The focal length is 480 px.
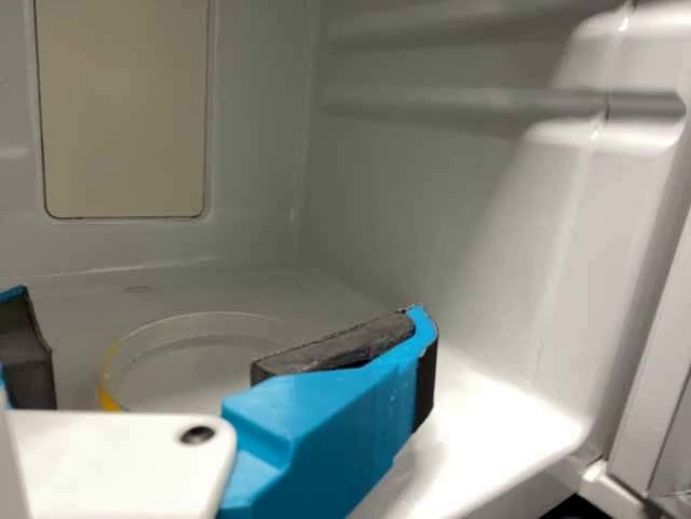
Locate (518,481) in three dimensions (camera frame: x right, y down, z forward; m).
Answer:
(0.058, 0.075, 0.161)

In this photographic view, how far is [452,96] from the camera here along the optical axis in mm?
230

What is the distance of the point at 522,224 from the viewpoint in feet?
0.668

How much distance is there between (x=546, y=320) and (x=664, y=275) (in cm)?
4.4

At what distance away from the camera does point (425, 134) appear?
0.806ft

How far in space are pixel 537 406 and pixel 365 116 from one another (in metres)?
0.176

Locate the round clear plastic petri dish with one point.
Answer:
(162,330)

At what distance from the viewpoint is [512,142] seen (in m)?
0.207

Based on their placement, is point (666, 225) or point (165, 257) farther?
point (165, 257)

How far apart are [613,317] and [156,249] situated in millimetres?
235

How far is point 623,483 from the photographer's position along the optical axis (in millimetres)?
187

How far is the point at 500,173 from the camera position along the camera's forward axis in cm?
21.2

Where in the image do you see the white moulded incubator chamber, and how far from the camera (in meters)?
(454, 227), 0.234 meters

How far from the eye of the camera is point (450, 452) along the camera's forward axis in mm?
168

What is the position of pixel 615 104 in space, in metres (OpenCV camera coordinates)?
(0.098, -0.054, 0.175)

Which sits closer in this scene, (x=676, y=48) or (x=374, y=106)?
(x=676, y=48)

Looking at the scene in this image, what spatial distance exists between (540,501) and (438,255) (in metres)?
0.112

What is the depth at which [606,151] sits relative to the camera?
0.175 metres
